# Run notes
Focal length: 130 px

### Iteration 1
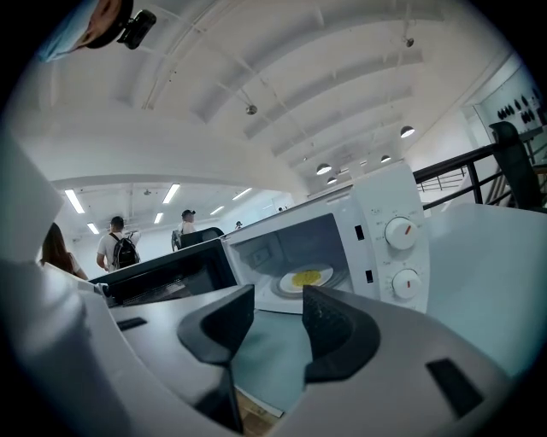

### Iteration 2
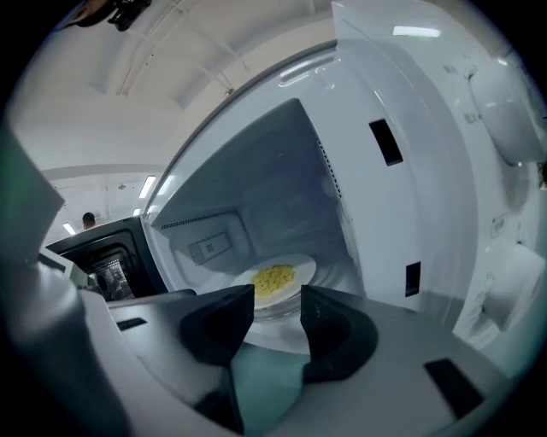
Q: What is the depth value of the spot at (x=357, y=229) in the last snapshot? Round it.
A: 6 cm
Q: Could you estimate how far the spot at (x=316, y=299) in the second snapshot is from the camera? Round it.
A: 7 cm
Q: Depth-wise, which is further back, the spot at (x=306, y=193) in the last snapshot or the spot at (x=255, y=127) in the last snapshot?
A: The spot at (x=306, y=193) in the last snapshot
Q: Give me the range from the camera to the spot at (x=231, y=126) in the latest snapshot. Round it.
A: 8 cm
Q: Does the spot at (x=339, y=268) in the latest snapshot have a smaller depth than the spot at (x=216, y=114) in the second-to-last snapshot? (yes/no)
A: Yes
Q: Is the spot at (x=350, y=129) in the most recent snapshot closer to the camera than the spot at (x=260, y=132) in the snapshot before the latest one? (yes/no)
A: Yes
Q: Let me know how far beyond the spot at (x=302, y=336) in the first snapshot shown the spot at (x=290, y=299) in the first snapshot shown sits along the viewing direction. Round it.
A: 8 cm
